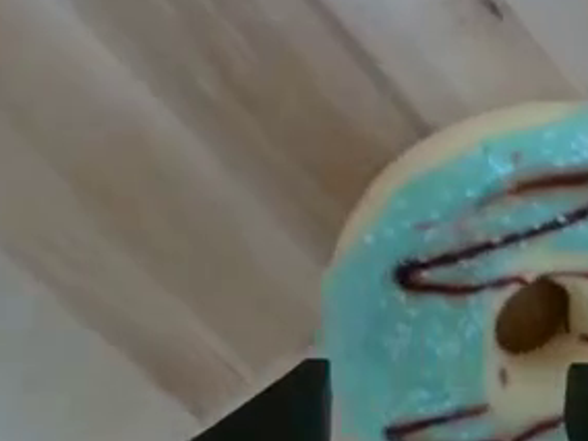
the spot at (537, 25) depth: 0.13m
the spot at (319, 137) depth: 0.14m
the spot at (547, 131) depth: 0.11m
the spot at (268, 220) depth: 0.14m
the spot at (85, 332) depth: 0.15m
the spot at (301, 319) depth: 0.14m
